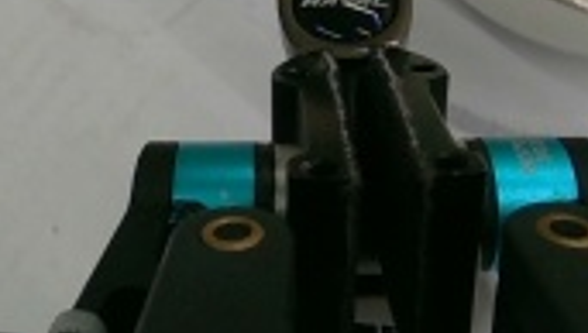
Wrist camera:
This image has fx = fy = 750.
The point at x=177, y=269 appears at a camera distance of 0.069 m.
Between the point at x=252, y=56 and the point at x=197, y=310, the one that comes first in depth is the point at x=197, y=310.
Measured from the camera, the point at x=98, y=125 is 0.262 m away.
